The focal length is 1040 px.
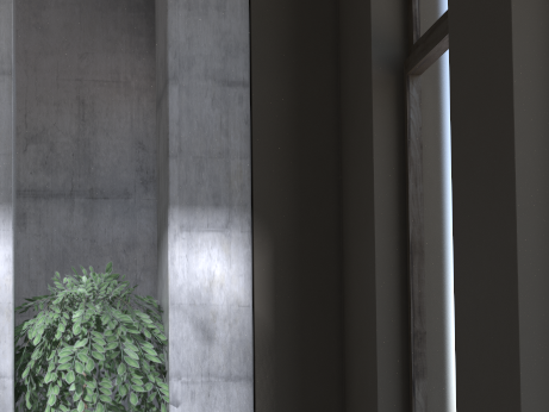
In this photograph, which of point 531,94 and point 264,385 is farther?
point 264,385

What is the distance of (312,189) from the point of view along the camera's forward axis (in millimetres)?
5242

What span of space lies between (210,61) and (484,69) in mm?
1887

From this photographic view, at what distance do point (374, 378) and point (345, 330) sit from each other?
0.49 meters

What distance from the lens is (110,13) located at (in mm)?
8786

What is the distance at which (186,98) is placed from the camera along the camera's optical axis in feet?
17.1

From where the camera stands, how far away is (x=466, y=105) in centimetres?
382

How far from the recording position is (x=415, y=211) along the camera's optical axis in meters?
4.72

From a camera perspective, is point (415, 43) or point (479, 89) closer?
point (479, 89)

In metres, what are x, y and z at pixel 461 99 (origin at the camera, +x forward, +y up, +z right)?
(3.86, 0.36, 0.65)

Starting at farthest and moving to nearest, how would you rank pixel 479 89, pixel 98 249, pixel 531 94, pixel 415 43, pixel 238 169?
1. pixel 98 249
2. pixel 238 169
3. pixel 415 43
4. pixel 479 89
5. pixel 531 94

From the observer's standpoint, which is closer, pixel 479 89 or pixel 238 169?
pixel 479 89

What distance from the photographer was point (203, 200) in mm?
5113

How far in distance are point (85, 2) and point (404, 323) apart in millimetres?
5084

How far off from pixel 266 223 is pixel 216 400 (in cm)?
90

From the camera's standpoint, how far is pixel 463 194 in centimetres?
379

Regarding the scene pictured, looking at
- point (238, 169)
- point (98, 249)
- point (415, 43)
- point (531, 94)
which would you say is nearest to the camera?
point (531, 94)

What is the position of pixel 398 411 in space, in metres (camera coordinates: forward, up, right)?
(4.58, -0.90, 0.55)

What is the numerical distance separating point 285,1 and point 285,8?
0.12ft

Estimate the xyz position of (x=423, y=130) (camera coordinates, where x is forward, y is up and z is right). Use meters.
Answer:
(4.79, 0.32, 0.64)

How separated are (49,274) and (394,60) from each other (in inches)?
166

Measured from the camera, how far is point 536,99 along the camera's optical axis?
3474 mm

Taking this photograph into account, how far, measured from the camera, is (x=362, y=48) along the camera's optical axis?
5030 millimetres
